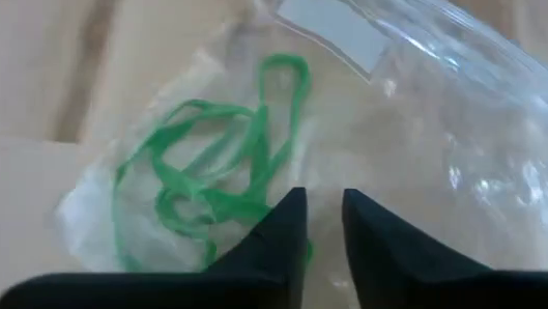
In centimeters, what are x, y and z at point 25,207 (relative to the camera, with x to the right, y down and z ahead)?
(-8.2, 1.8, 11.6)

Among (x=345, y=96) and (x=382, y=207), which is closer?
(x=382, y=207)

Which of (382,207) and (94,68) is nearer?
(382,207)

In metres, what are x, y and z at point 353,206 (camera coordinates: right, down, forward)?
(0.021, 0.014, 0.087)

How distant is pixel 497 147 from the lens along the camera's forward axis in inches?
5.04

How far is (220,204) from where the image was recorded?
4.65 inches

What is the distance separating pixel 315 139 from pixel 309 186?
18 millimetres

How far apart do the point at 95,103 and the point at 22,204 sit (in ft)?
0.136

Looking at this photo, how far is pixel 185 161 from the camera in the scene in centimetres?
12.2

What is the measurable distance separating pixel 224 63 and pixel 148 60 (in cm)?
2.9

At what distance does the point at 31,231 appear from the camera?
11.4 centimetres

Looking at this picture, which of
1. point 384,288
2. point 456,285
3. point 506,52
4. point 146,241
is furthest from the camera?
point 506,52

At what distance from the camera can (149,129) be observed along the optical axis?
0.410 feet

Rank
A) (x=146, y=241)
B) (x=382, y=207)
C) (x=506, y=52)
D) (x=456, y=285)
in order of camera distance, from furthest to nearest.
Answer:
(x=506, y=52) > (x=146, y=241) > (x=382, y=207) > (x=456, y=285)

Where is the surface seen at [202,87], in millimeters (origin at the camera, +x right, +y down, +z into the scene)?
(-27, -26, 130)

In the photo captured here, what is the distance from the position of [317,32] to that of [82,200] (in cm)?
10.9

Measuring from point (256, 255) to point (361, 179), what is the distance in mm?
70

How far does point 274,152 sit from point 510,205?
0.301 ft

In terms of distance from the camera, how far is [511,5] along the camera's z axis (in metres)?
0.147

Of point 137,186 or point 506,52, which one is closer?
point 137,186

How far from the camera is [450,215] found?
0.394 ft

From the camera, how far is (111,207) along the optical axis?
117 millimetres

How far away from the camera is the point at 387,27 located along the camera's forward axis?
141 mm
